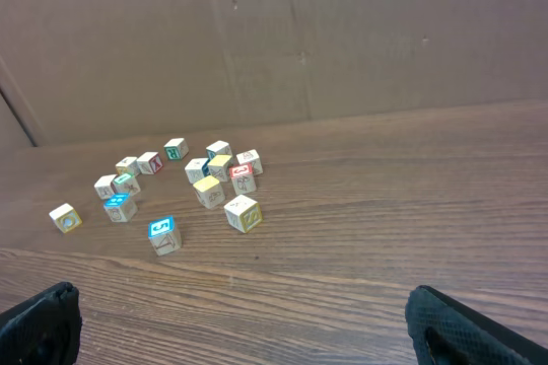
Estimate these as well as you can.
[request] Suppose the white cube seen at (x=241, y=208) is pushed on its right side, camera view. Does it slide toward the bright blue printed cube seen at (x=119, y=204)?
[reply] yes
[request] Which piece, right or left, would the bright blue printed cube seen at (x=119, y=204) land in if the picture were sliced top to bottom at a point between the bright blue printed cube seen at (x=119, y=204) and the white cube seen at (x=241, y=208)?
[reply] left
